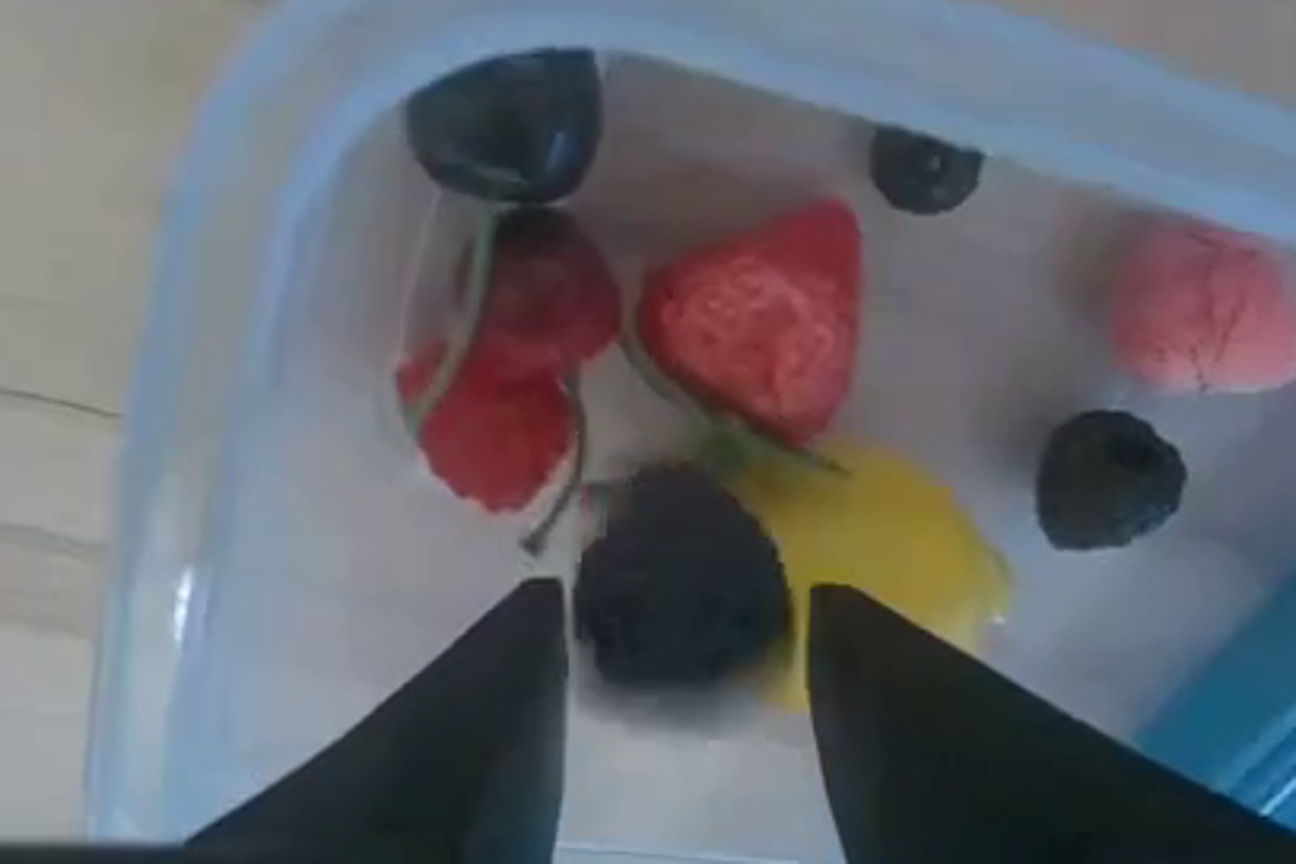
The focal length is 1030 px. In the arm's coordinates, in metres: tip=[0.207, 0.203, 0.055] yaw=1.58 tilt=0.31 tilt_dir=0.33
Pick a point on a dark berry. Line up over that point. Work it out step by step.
Dark berry: at (681, 582)
Where the gripper would land: (708, 624)
Error right in the image ~ -0.003 m
Error up in the image ~ 0.007 m
Image right, in the arm's axes = (cos(yaw), sin(yaw)) = (cos(1.58), sin(1.58)) = (-0.009, 1.000)
Image up, in the arm's axes = (-sin(yaw), cos(yaw)) = (-1.000, -0.009)
Move = error right * image right + error up * image up = -0.003 * (-0.009, 1.000) + 0.007 * (-1.000, -0.009) = (-0.007, -0.003) m
New position = tip + move = (0.207, 0.203) + (-0.007, -0.003) = (0.200, 0.200) m
Distance to move = sqrt((-0.007)**2 + (-0.003)**2) = 0.008 m
Lined up before moving (within 0.02 m)? 0.008 < 0.02, so yes
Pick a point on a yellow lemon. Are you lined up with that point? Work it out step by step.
Yellow lemon: at (894, 541)
Where the gripper would land: (708, 624)
Error right in the image ~ 0.037 m
Error up in the image ~ -0.025 m, after correcting for the viewing angle (in raw pixels, the point is above the landing spot)
Image right, in the arm's axes = (cos(yaw), sin(yaw)) = (cos(1.58), sin(1.58)) = (-0.009, 1.000)
Image up, in the arm's axes = (-sin(yaw), cos(yaw)) = (-1.000, -0.009)
Move = error right * image right + error up * image up = 0.037 * (-0.009, 1.000) + (-0.025) * (-1.000, -0.009) = (0.025, 0.037) m
New position = tip + move = (0.207, 0.203) + (0.025, 0.037) = (0.232, 0.240) m
Distance to move = sqrt(0.025**2 + 0.037**2) = 0.045 m
Lined up (within 0.02 m)? 0.045 >= 0.02, so no
